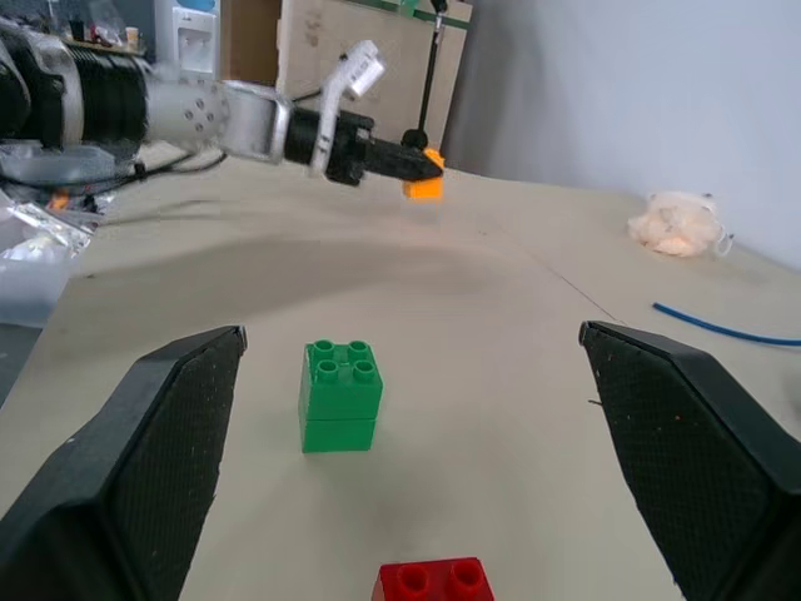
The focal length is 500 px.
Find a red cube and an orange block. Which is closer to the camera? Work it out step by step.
Red cube: pixel (446, 579), depth ≈ 13.7 cm
Orange block: pixel (427, 190), depth ≈ 47.7 cm
Comparison: 13.7 < 47.7
Closer to the camera: red cube
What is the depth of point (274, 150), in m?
0.388
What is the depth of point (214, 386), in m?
0.087
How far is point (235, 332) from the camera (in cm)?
10.2
